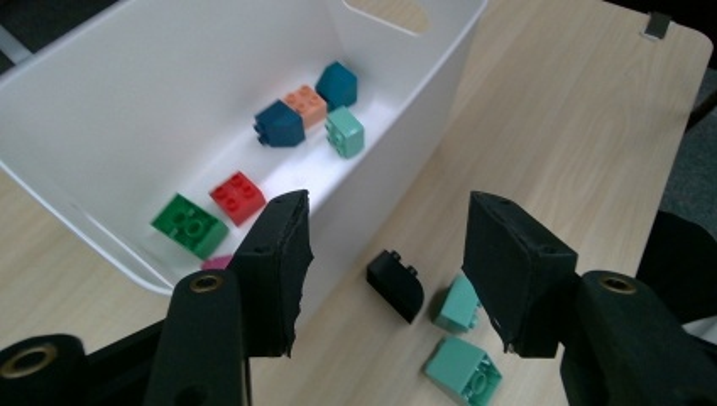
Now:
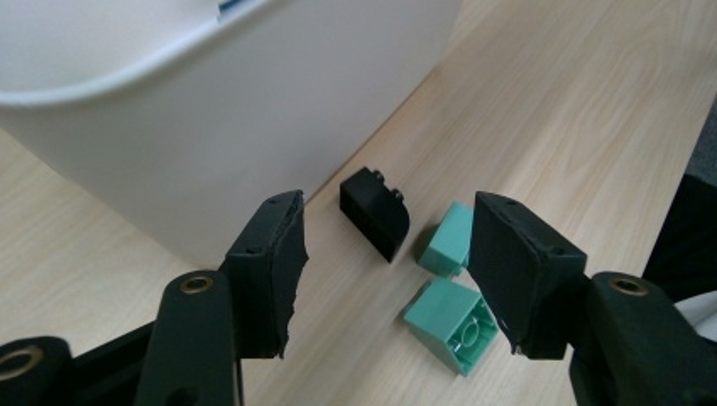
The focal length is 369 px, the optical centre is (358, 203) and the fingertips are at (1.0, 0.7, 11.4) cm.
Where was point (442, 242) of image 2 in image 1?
[451, 311]
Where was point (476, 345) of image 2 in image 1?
[485, 391]
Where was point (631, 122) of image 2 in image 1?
[605, 182]
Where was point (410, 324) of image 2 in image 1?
[430, 376]
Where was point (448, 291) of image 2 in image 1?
[460, 347]
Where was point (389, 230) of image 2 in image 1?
[408, 302]
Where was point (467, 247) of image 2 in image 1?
[471, 312]
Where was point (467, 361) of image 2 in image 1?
[479, 404]
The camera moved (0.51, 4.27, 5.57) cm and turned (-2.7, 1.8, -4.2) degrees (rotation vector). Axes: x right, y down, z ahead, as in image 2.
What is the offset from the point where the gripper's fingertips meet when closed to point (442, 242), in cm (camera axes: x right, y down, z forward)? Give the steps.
Same point in image 1: (451, 311)
Lens distortion: small
With the camera's turn undone = (451, 311) rotated by (2.7, -1.8, 4.2) degrees = (430, 298)
Parallax in y = 298 − 242 = 56 px
Pixels from centre = 298 − 203 = 95 px
Depth = (focal length × move down − pixels from centre × move ahead) ÷ parallax = (369 × 4.27 − 95 × 5.57) ÷ 56 = (1575.63 − 529.15) ÷ 56 = 1046.48 ÷ 56 = 18.7 cm
Right of the camera = (x − centre x) × depth ÷ focal length = (442 − 358) × 18.7 ÷ 369 = 4.3 cm
Down from the camera = (y − centre y) × depth ÷ focal length = (242 − 203) × 18.7 ÷ 369 = 2.0 cm
Offset = (right, down, depth) − fingertips = (4.3, 2.0, 18.7) − (1.0, 0.7, 11.4) = (3.3, 1.3, 7.3) cm
Between the fingers? no
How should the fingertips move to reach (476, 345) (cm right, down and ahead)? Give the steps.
Same point in image 1: (485, 391)
Lens distortion: small
With the camera's turn undone = (485, 391) rotated by (2.7, -1.8, 4.2) degrees = (456, 376)
Parallax in y = 376 − 345 = 31 px
Pixels from centre = 376 − 203 = 173 px
Depth = (focal length × move down − pixels from centre × move ahead) ÷ parallax = (369 × 4.27 − 173 × 5.57) ÷ 31 = (1575.63 − 963.61) ÷ 31 = 612.02 ÷ 31 = 19.7 cm
Right of the camera = (x − centre x) × depth ÷ focal length = (476 − 358) × 19.7 ÷ 369 = 6.3 cm
Down from the camera = (y − centre y) × depth ÷ focal length = (345 − 203) × 19.7 ÷ 369 = 7.6 cm
Offset = (right, down, depth) − fingertips = (6.3, 7.6, 19.7) − (1.0, 0.7, 11.4) = (5.3, 6.9, 8.3) cm
Between the fingers? no
